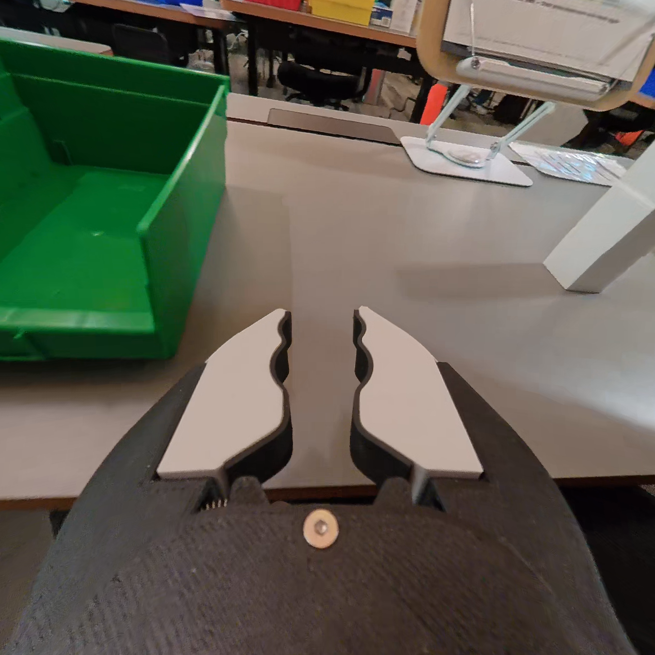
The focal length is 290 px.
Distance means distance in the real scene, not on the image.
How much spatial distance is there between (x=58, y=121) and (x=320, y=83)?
1950 millimetres

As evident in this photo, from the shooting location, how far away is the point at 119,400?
17.4 cm

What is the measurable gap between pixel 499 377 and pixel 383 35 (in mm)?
1758

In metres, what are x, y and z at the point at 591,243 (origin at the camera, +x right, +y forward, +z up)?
(0.272, 0.301, 0.086)

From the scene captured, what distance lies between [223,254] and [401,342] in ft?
0.743

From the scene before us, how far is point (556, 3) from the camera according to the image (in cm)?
36.7

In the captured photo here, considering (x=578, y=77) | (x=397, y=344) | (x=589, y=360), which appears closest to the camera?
(x=397, y=344)

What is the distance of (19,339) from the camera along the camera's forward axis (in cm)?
14.0

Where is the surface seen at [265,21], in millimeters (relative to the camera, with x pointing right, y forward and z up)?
(-290, 1375, 1427)

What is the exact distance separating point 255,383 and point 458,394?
0.190 feet

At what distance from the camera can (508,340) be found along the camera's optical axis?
10.25 inches

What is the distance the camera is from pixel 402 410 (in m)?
0.076

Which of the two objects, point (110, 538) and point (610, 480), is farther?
point (610, 480)

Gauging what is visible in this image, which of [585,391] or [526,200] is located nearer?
[585,391]

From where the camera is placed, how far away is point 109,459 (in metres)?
0.064

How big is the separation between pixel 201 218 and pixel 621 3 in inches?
23.17

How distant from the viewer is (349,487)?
0.537 ft

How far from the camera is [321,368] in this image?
212 millimetres

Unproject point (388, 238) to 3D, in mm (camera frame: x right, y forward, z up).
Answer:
(71, 340, 103)

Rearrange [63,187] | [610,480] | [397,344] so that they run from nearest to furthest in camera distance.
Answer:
[397,344], [610,480], [63,187]

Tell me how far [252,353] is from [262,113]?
63.8 cm

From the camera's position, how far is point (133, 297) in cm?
22.5

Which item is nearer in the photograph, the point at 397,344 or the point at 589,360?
the point at 397,344
